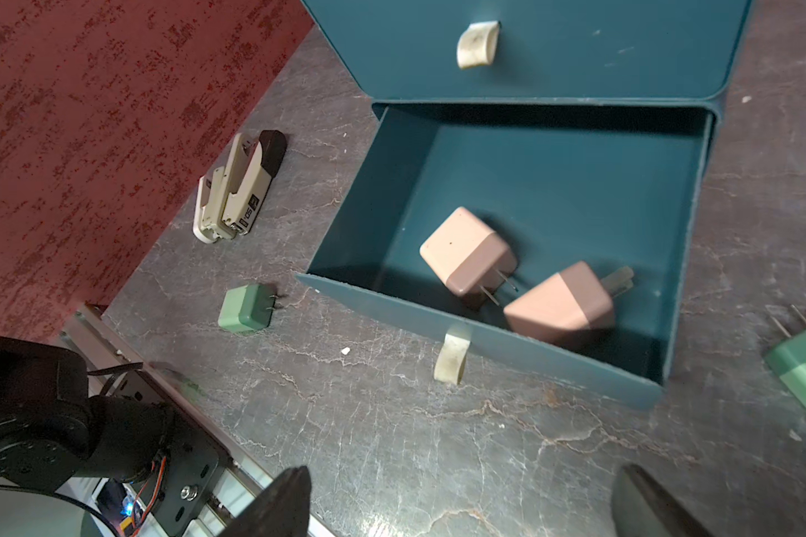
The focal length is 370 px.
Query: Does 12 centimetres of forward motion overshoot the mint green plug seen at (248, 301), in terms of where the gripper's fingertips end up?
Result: no
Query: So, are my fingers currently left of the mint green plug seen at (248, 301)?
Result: no
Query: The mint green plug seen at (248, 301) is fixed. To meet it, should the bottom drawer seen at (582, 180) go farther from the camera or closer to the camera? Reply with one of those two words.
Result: farther
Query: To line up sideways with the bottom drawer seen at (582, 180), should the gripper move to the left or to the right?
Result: right
